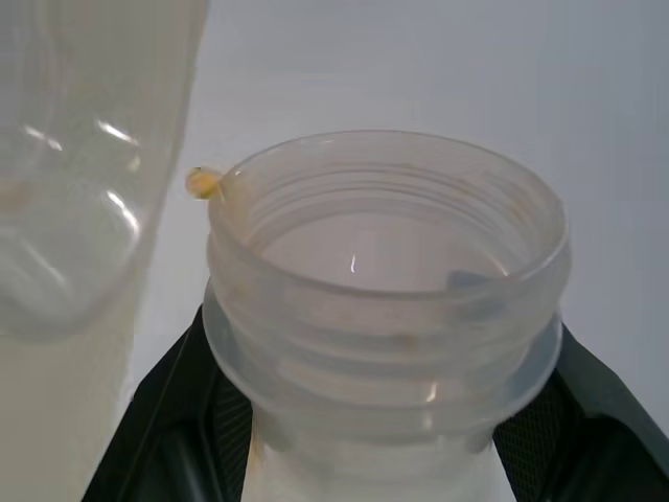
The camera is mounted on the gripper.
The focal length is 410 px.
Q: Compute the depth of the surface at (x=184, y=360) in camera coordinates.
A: Depth: 66 millimetres.
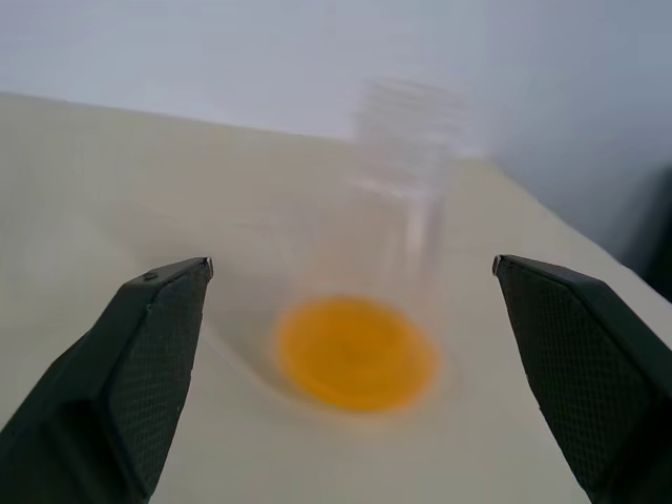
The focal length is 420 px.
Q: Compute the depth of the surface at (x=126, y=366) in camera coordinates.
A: Depth: 60 millimetres.
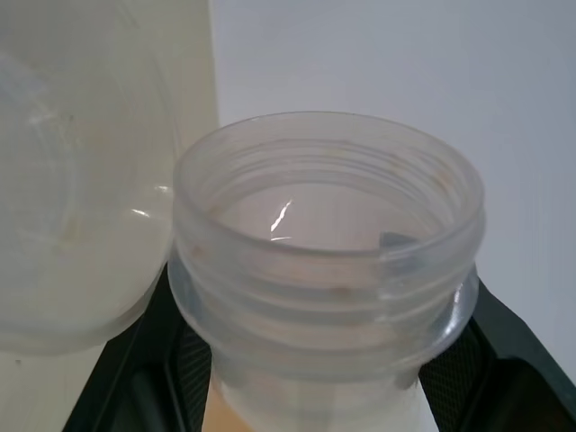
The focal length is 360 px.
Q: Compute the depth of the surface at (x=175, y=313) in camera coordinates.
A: Depth: 64 millimetres.
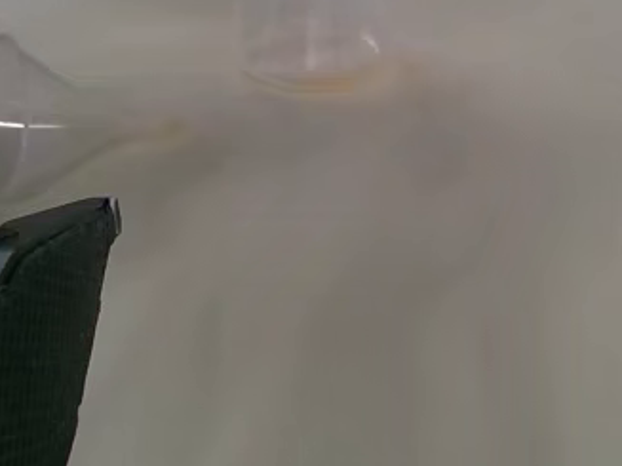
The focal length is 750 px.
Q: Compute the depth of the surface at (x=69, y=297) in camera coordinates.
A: Depth: 87 millimetres.
